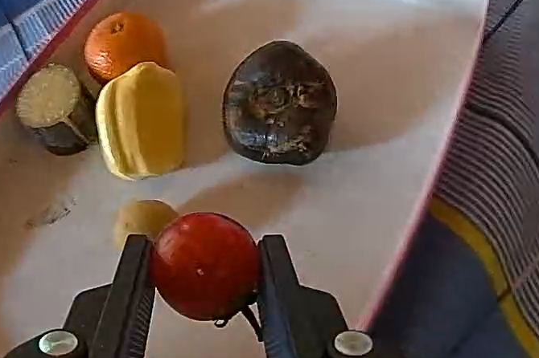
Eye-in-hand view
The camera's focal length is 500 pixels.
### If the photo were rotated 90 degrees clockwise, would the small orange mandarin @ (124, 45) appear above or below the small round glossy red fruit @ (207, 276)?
above

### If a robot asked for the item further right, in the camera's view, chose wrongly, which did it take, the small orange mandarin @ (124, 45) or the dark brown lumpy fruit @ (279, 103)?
the small orange mandarin

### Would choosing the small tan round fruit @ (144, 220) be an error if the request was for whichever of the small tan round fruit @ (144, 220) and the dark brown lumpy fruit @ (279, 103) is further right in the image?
yes

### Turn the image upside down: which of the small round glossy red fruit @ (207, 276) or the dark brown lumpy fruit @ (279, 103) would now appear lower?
the dark brown lumpy fruit

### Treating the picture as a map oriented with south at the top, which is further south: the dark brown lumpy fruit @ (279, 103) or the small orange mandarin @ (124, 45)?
the small orange mandarin

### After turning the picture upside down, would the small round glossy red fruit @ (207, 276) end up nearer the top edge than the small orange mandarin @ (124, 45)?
yes

